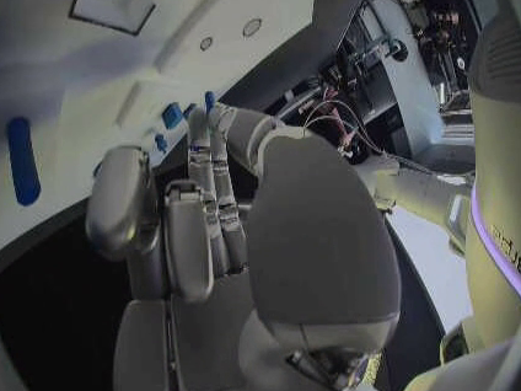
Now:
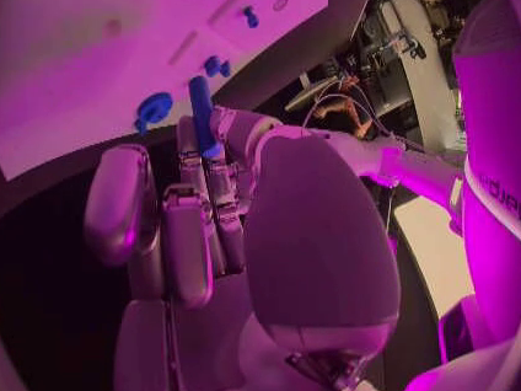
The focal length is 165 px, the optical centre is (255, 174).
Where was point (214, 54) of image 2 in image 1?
[171, 102]
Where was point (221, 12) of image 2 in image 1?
[170, 51]
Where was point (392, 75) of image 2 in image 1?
[375, 81]
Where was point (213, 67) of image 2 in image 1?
[173, 117]
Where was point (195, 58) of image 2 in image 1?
[147, 111]
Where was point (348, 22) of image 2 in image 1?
[335, 36]
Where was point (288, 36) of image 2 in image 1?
[266, 60]
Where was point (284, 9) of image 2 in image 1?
[258, 32]
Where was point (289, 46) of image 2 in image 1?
[269, 70]
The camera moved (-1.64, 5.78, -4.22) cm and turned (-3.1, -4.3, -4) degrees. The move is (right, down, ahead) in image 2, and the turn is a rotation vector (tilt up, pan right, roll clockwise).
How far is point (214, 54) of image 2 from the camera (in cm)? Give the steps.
In image 1: (171, 102)
Lens distortion: too large to triangulate
Depth by eye ≈ 22.2 cm
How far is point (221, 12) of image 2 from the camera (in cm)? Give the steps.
In image 1: (170, 51)
Lens distortion: too large to triangulate
Depth by eye ≈ 15.3 cm
